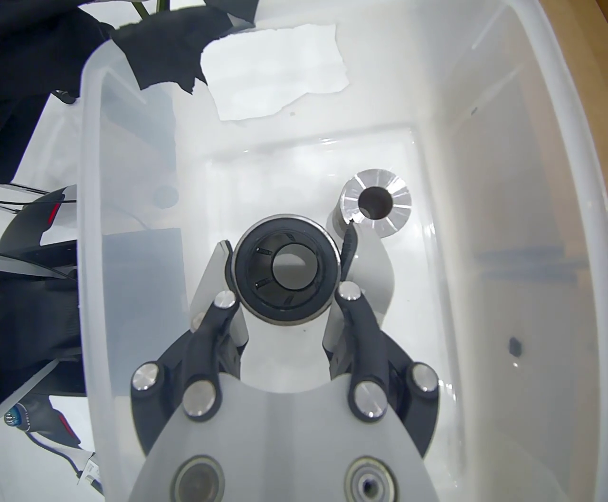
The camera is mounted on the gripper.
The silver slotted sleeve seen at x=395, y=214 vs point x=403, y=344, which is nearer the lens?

The silver slotted sleeve seen at x=395, y=214, it seems.

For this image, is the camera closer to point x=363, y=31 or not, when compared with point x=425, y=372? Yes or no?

no

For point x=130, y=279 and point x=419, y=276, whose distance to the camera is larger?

point x=419, y=276

